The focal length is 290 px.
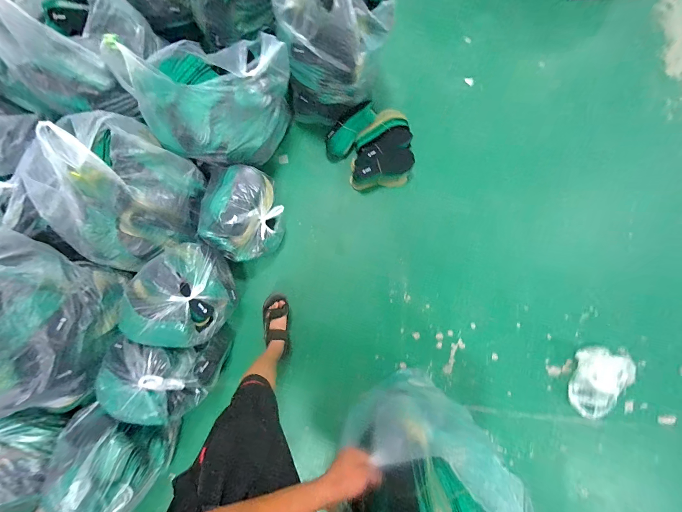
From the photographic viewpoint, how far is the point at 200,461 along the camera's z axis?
20.41 inches

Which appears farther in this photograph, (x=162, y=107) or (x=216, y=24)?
(x=216, y=24)

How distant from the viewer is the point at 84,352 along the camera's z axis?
3.387 feet

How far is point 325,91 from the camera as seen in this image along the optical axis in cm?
128.1

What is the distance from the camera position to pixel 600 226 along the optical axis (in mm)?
1490

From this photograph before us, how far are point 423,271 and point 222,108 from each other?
103.4cm

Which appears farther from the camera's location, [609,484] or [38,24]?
[609,484]

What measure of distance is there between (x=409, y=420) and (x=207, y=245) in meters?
0.938

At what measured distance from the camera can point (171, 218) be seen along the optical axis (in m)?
1.130

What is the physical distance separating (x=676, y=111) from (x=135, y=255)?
9.441ft

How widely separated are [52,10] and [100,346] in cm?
122.6

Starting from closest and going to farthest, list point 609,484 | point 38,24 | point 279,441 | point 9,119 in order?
point 279,441 < point 38,24 < point 9,119 < point 609,484

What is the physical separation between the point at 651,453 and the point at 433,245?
122.9 centimetres

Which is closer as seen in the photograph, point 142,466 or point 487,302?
point 142,466

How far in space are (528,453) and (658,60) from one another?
216.9cm

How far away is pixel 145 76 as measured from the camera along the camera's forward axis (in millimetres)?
891

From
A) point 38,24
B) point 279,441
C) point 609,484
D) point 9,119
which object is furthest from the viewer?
point 609,484

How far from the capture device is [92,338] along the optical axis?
3.415ft

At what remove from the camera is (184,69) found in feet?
3.646

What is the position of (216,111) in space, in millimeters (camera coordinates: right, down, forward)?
(-455, -531, 1075)

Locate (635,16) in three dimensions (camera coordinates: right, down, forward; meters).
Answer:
(1.555, -1.263, 1.547)

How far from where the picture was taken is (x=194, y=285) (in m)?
1.031

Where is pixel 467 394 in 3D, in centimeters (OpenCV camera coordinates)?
(52.8, 57.6, 122.8)
